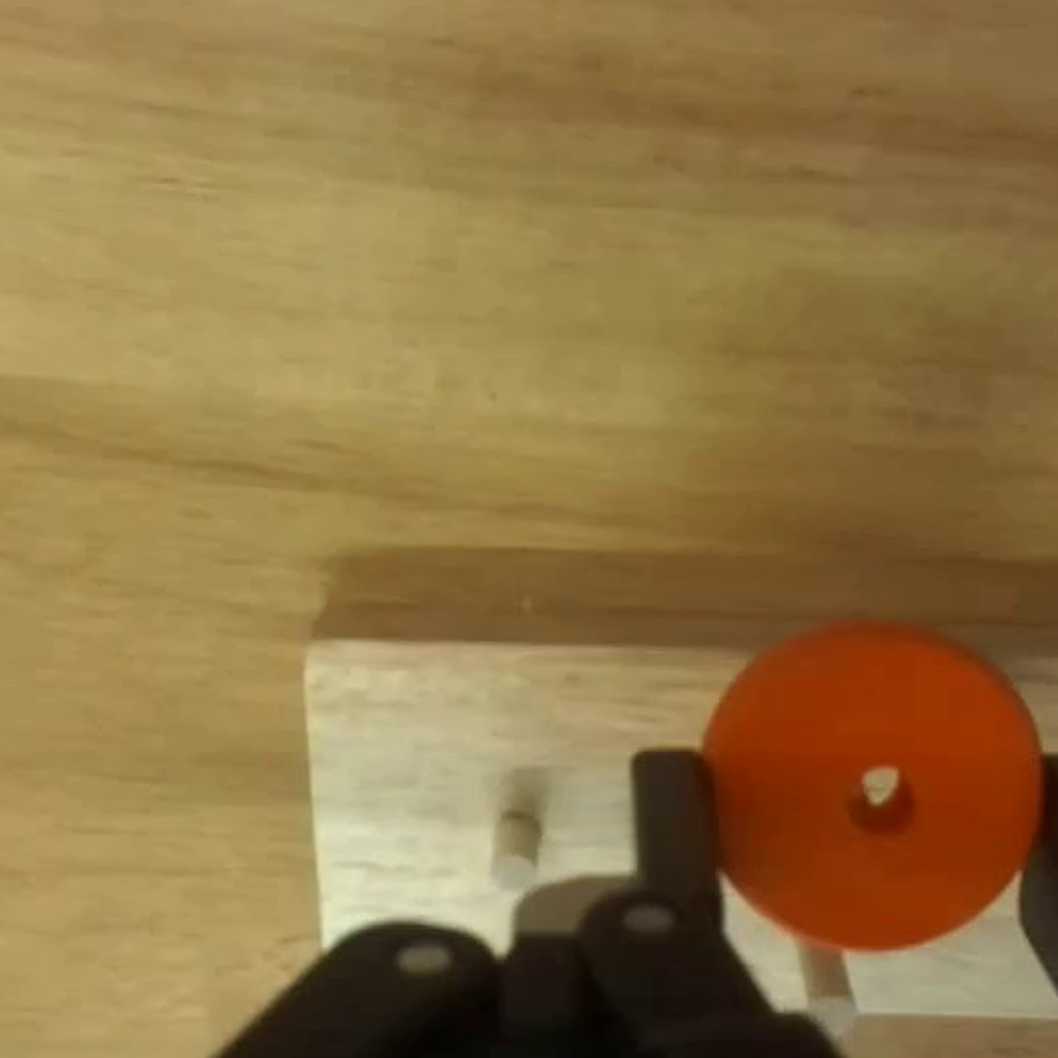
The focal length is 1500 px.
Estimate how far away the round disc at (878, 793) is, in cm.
17.0
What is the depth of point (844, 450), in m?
0.189
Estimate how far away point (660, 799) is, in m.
0.152
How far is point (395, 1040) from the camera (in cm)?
10.8
